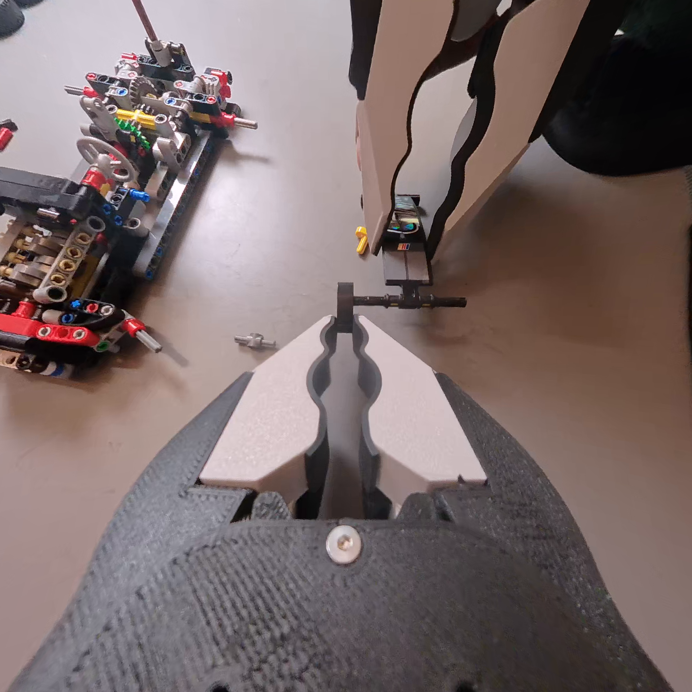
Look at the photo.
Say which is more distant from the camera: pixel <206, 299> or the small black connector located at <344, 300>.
pixel <206, 299>
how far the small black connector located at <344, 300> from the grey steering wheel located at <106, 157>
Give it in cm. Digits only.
13.5
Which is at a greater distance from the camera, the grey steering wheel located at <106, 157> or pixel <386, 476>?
grey steering wheel located at <106, 157>
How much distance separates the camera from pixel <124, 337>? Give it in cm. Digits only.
16.7
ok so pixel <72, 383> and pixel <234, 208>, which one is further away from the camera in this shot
pixel <234, 208>
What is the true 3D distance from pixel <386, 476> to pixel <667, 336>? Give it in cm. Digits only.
22.6
